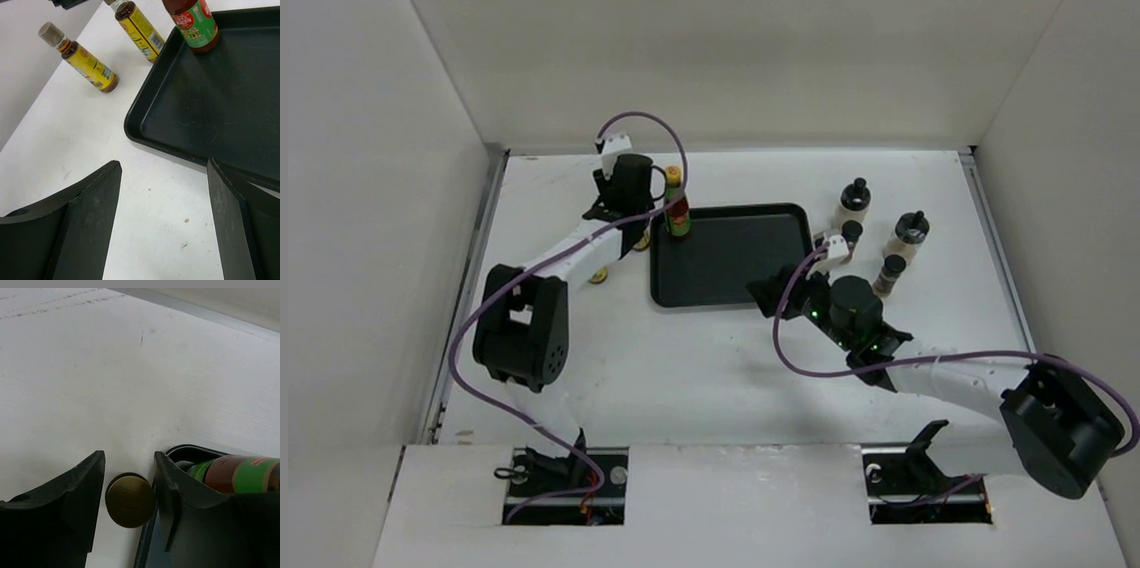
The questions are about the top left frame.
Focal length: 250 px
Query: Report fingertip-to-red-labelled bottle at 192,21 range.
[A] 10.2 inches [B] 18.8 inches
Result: [A] 10.2 inches
